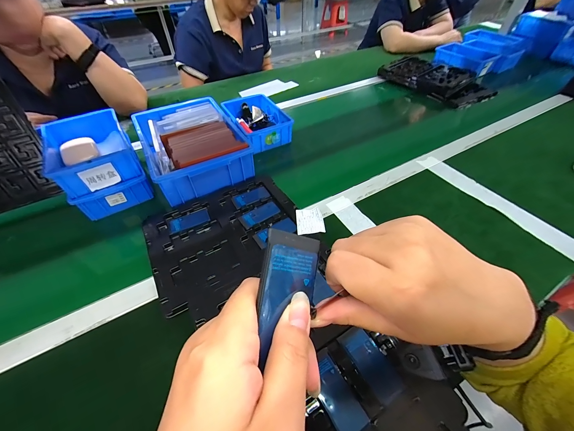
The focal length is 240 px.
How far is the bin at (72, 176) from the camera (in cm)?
48.4
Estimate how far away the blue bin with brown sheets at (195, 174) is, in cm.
57.9
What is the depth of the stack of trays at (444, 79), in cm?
87.0
